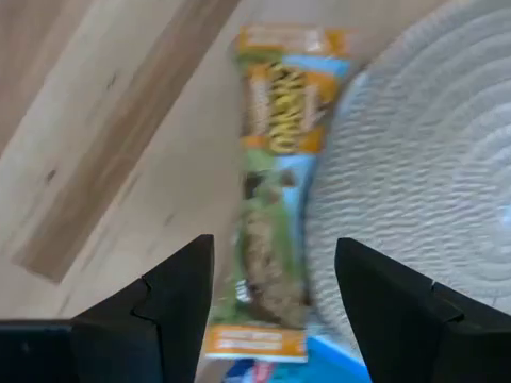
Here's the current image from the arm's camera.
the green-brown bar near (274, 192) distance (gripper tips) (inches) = 1.3
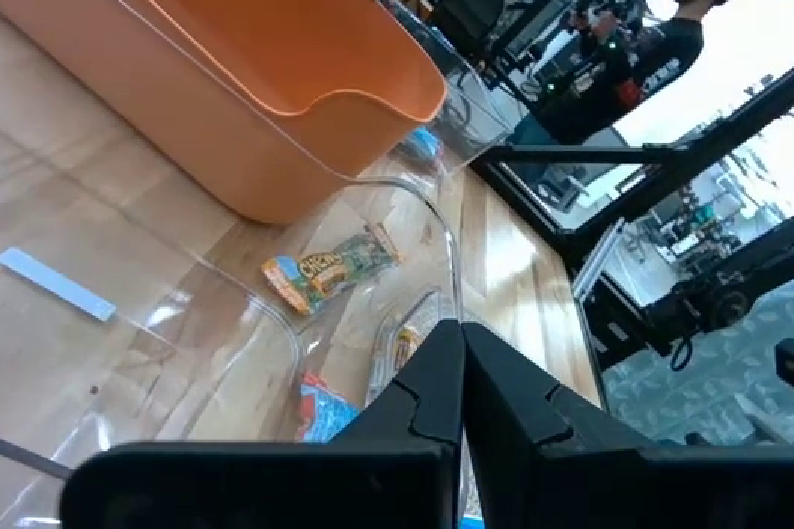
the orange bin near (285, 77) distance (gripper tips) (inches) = 14.2
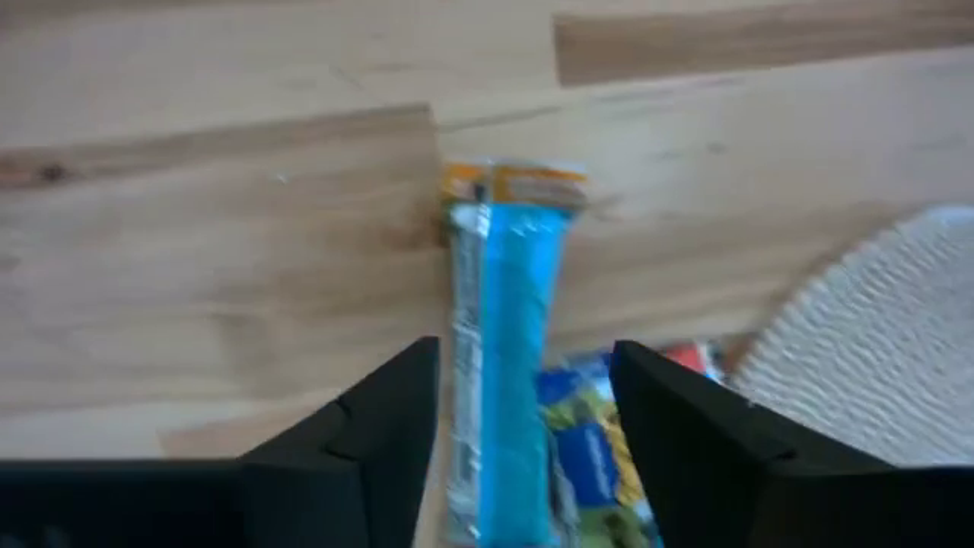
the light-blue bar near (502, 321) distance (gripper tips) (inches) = 1.4
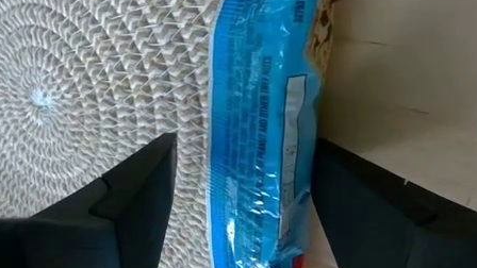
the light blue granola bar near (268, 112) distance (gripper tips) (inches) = 1.2
